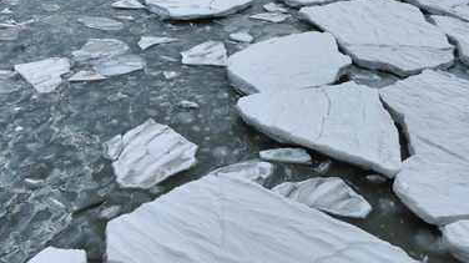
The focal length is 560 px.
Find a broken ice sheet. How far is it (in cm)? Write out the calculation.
Pixel: (327, 196)
Endpoints: (276, 186), (371, 207)
Span in the image = √((371 - 276)² + (207 - 186)²) = 97 px
Physical span ≈ 80.6 cm
Depth = focal length × physical span / span in the image = 560 × 80.6 / 97 = 465.3 cm
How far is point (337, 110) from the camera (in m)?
5.626
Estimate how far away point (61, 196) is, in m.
4.684
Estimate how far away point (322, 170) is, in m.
4.930
